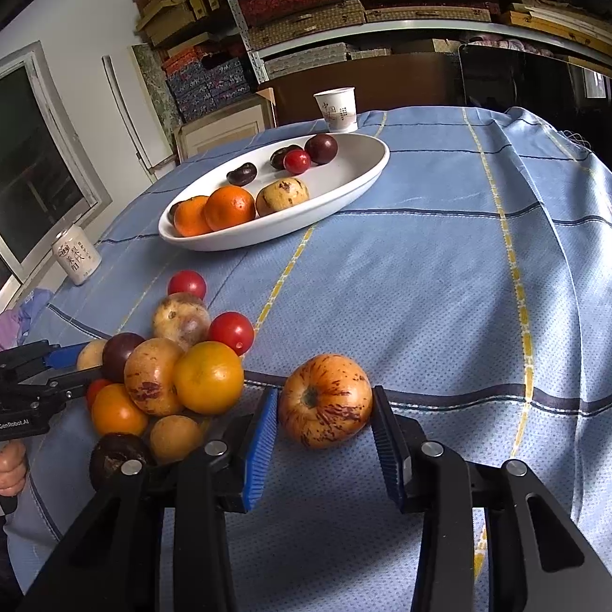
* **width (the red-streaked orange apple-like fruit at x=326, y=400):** 38 millimeters
